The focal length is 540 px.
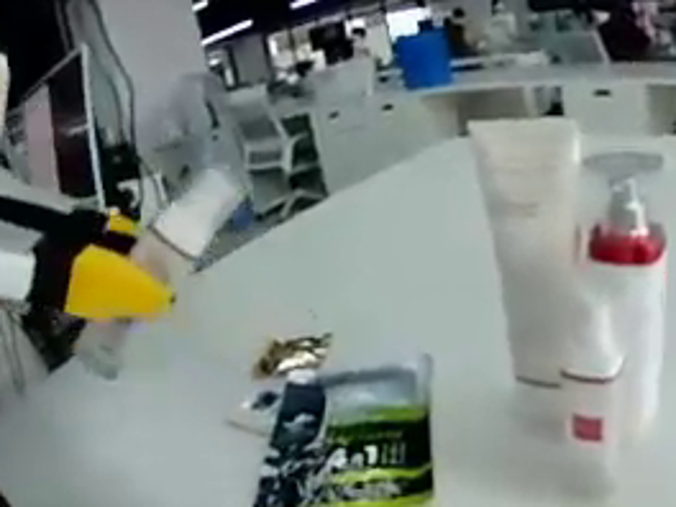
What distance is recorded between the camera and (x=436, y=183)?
0.91m

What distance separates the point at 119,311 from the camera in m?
0.23

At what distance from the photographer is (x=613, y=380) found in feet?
0.69

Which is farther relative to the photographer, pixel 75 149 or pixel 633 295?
pixel 75 149

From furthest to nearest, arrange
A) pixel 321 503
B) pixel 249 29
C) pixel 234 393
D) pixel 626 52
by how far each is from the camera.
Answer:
pixel 249 29
pixel 626 52
pixel 234 393
pixel 321 503

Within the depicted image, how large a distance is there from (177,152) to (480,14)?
128.11 inches

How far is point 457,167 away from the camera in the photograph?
990 mm

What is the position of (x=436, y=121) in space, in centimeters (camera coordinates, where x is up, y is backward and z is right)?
(73.4, -285.2, 51.8)

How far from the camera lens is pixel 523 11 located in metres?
4.91

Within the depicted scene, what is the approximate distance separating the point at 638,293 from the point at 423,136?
271.6cm

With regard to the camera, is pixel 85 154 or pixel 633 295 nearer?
pixel 633 295

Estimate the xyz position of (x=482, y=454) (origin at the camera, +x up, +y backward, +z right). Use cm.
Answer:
(-11.9, -29.5, 8.6)

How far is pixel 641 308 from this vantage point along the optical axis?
0.23 metres

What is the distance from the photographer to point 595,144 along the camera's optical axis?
963 mm

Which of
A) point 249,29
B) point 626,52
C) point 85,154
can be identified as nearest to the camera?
point 85,154

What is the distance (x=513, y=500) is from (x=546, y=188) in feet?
0.55

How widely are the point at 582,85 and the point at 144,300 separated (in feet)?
7.74

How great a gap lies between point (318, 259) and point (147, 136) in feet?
13.60

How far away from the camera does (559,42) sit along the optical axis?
341.8cm

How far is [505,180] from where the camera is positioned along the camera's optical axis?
0.26 m

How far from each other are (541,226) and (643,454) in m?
0.14

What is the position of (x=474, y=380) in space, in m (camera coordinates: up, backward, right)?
(-0.090, -0.367, 0.098)

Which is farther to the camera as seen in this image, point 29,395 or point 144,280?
point 29,395
